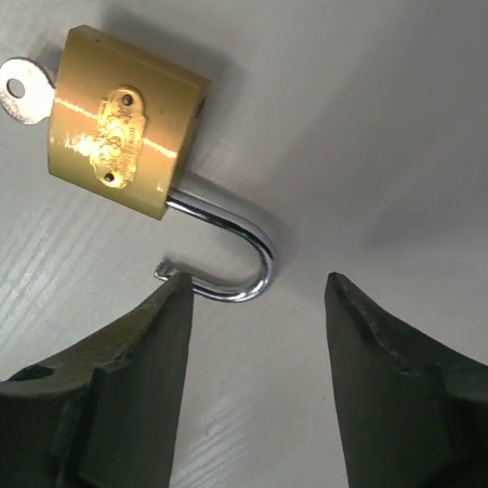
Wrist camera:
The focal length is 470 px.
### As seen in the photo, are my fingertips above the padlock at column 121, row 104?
no

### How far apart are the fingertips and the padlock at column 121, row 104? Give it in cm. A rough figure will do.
7

